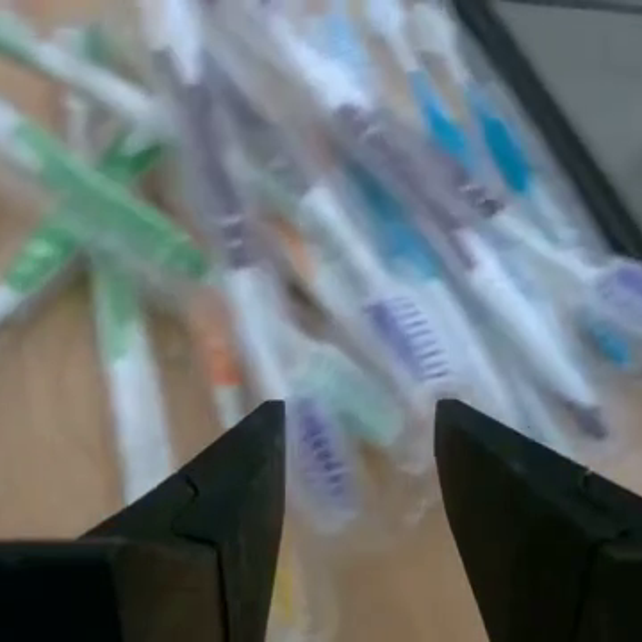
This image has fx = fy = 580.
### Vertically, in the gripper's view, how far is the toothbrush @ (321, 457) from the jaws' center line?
24 mm down

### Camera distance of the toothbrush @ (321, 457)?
140 mm

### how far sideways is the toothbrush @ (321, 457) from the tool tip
6 mm to the left

